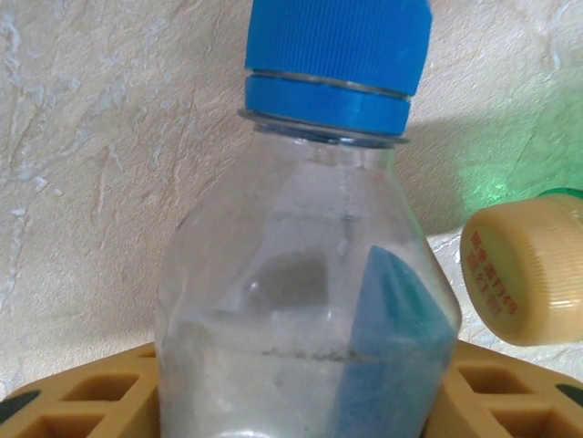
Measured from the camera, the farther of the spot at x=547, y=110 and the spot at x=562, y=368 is the spot at x=562, y=368.
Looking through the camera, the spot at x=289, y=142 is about 3in away.
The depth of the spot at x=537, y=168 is 4in.
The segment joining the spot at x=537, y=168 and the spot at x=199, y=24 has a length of 4in.
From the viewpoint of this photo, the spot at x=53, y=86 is 3in away.
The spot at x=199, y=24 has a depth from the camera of 3in.
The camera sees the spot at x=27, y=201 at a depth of 4in.
